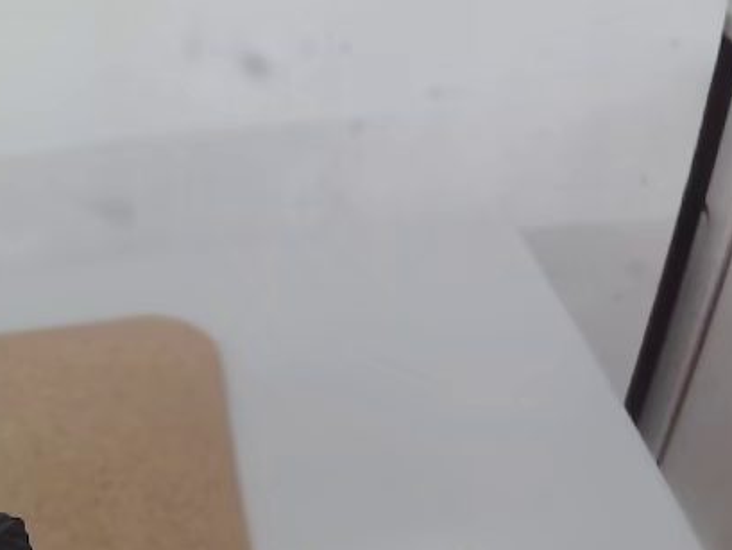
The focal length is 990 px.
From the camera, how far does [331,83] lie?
29.16 inches

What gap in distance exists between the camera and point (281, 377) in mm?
466

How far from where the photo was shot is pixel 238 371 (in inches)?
18.45

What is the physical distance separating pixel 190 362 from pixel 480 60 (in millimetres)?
396

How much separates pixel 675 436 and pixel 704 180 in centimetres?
32.4

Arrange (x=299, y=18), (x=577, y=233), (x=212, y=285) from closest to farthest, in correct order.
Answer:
(x=212, y=285) → (x=299, y=18) → (x=577, y=233)

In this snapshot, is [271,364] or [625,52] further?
[625,52]

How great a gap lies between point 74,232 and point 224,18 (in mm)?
216

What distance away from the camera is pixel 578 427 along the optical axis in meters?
0.443

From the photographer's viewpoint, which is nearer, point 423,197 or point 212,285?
point 212,285

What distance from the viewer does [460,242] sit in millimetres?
563

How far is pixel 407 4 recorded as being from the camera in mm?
711

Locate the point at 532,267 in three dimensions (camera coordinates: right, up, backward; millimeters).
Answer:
(92, 4, -544)

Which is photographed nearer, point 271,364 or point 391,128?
point 271,364

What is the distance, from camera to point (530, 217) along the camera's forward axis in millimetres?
878

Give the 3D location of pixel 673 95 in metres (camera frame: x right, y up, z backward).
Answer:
(0.269, 0.162, -0.828)

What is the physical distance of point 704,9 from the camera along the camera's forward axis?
0.775 m

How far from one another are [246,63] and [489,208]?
267mm

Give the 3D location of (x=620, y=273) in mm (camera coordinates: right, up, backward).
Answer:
(252, 3, -963)

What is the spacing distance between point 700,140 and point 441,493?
614mm

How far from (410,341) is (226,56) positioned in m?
0.315

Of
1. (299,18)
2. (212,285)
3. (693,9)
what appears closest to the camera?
(212,285)

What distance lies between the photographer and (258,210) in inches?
31.51
